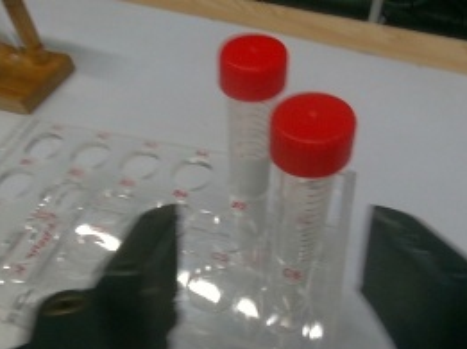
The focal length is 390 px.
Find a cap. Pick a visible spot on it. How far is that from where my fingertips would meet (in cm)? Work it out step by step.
Where the fingertips would meet: pixel (264, 237), depth ≈ 11.2 cm
Cap: pixel (312, 119), depth ≈ 9.2 cm
Forward = object depth − fingertip depth = 9.2 − 11.2 = -2.0 cm
Right of the fingertips ≈ 1.0 cm
Down from the fingertips ≈ -2.9 cm
Straight-line distance = √(forward² + right² + down²) = √((-2.0)² + 1.0² + (-2.9)²) = 3.7 cm
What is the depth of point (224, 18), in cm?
43.3
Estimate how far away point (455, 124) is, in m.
0.280
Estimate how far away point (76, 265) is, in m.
0.138
